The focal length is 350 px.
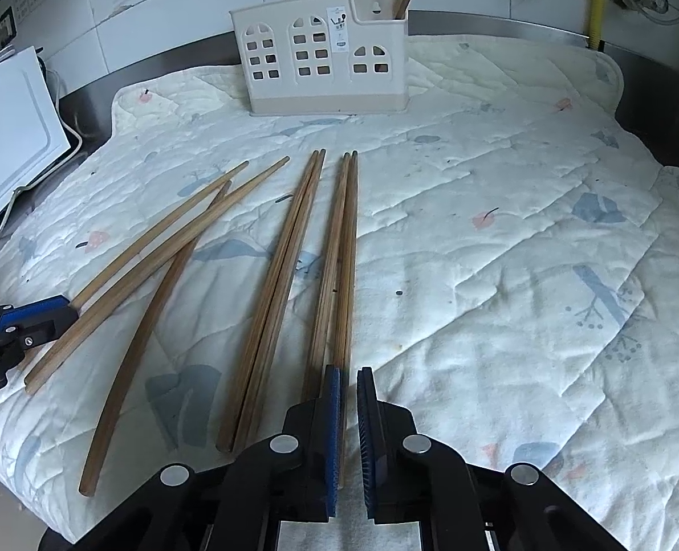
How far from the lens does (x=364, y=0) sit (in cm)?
31.1

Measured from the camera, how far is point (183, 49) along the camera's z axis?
41.9 centimetres

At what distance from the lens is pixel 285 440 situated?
7.3 centimetres

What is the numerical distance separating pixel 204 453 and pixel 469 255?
0.16 m

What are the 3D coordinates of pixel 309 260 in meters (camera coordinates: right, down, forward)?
(-0.016, -0.008, 0.190)

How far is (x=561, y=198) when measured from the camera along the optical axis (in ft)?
0.69

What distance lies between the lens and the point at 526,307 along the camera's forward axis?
14.9cm

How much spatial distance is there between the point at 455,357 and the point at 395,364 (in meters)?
0.03

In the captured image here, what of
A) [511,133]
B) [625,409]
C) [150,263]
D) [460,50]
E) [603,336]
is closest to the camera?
[625,409]

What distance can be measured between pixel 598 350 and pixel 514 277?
5.8cm

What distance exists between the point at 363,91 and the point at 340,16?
0.09m

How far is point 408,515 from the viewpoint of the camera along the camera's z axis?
0.06 meters

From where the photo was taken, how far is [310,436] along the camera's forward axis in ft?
0.26

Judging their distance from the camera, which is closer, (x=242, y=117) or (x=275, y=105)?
(x=275, y=105)

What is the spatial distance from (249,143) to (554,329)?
310 millimetres

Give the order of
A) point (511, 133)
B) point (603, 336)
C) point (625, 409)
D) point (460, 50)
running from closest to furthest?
point (625, 409), point (603, 336), point (511, 133), point (460, 50)

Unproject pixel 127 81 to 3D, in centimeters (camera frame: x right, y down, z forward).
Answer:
(-37.2, -34.4, 46.4)

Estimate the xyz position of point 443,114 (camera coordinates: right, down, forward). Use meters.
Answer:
(0.112, -0.175, 0.341)

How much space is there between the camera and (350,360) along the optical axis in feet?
0.47

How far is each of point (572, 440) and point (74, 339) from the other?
25.4 cm

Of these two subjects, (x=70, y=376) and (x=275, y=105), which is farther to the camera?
(x=275, y=105)

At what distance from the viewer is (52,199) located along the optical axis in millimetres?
343

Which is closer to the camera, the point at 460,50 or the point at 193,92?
the point at 460,50
